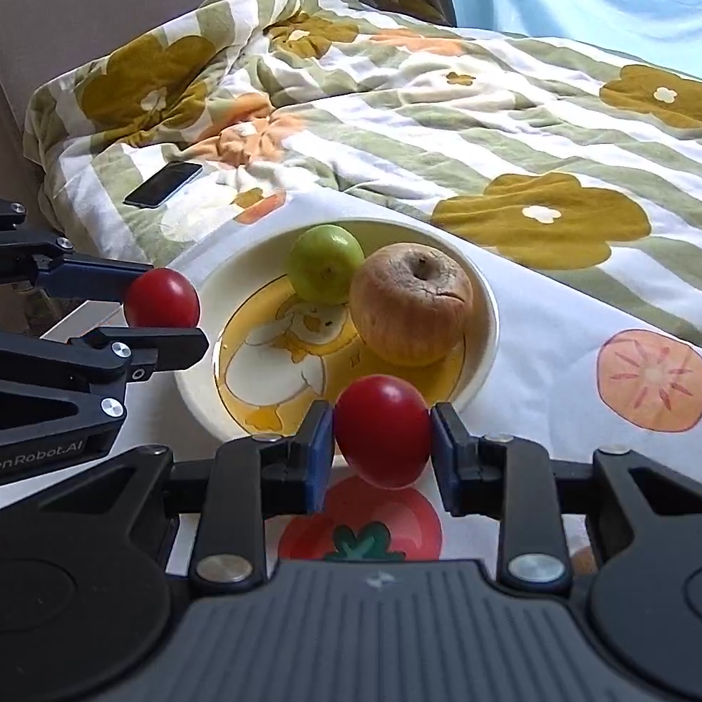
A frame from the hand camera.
- distance from the brown apple near <412, 298> to the green fruit near <325, 260>: 3 inches
- the brown apple grip opening: 3 inches
- the brown apple compared to the green fruit near <325, 260>, nearer: the brown apple
- measured depth of the small red tomato near <380, 411>: 5 inches
